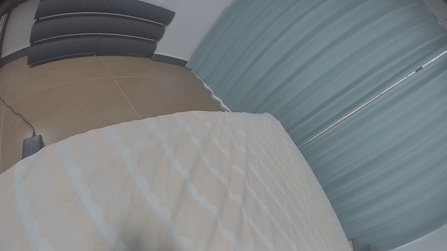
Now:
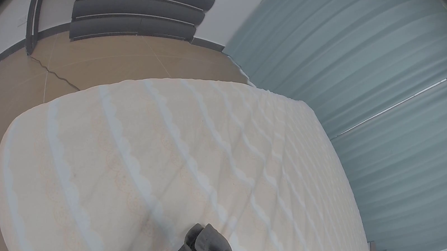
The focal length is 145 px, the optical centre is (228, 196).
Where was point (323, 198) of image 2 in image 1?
[296, 225]
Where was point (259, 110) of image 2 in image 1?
[213, 142]
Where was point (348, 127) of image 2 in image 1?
[317, 132]
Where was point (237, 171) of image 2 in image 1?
[182, 240]
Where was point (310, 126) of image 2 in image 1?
[278, 141]
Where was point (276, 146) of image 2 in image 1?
[235, 184]
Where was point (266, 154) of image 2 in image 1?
[222, 201]
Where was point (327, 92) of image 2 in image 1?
[293, 99]
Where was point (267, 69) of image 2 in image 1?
[232, 81]
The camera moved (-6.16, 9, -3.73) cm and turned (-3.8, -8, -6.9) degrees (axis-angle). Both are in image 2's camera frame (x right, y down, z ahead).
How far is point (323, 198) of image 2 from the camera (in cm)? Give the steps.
Same point in image 1: (296, 225)
Lens distortion: too large to triangulate
Depth by eye ≈ 46.0 cm
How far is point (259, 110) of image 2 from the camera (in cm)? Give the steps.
Same point in image 1: (213, 142)
Lens distortion: too large to triangulate
Depth by eye ≈ 37.8 cm
